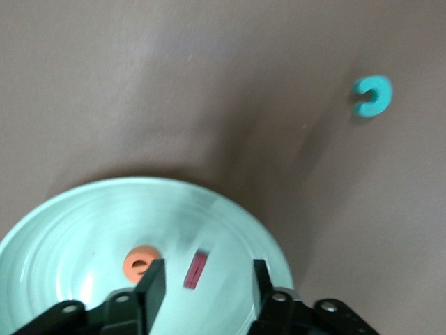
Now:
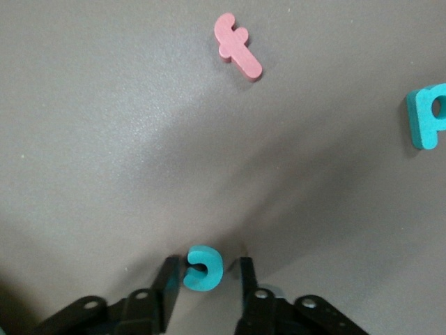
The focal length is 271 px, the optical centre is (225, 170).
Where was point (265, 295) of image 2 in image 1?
on the gripper
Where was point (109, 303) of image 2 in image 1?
on the gripper
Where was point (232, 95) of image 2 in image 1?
out of view
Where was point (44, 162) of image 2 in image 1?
[209, 55]
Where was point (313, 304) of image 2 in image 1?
on the gripper
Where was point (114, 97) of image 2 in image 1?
out of view
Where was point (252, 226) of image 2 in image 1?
[401, 41]
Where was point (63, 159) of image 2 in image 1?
[225, 45]
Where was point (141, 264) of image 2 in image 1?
[316, 115]
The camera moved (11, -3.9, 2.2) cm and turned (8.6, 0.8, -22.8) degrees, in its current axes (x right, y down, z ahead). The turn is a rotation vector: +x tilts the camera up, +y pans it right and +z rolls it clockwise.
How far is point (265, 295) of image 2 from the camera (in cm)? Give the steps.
Same point in image 1: it moves with the camera, so can't triangulate
Depth by eye ~ 11.5 cm
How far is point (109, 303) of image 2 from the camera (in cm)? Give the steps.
Same point in image 1: it moves with the camera, so can't triangulate
Depth by eye ~ 16.0 cm
